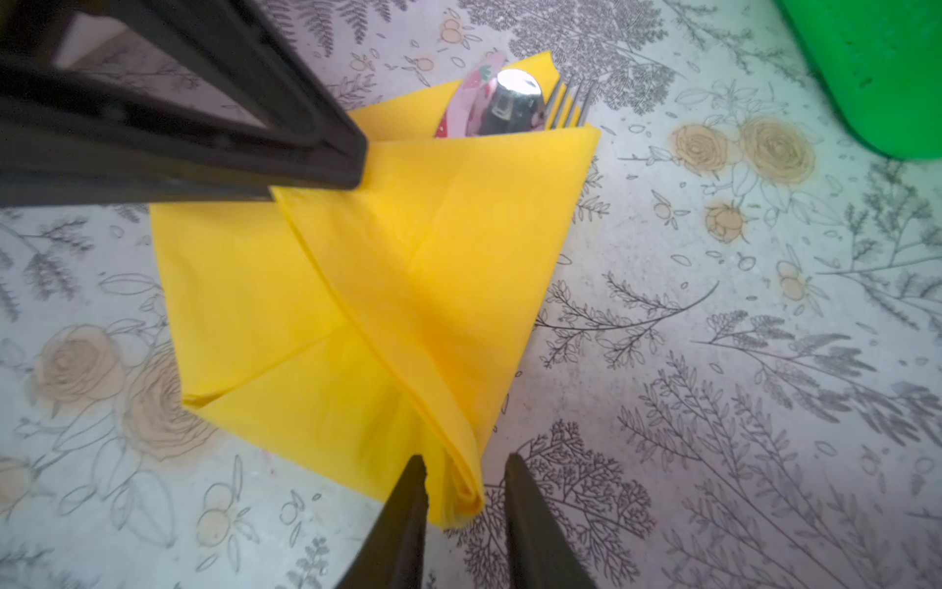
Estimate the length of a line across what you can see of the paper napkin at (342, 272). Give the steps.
Actual size ≈ 15.2 cm
Opposite edges: (285, 457), (398, 97)
Apparent size = √((398 - 285)² + (457 - 97)²) = 377 px
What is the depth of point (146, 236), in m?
0.14
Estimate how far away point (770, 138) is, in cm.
17.2
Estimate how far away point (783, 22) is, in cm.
19.8
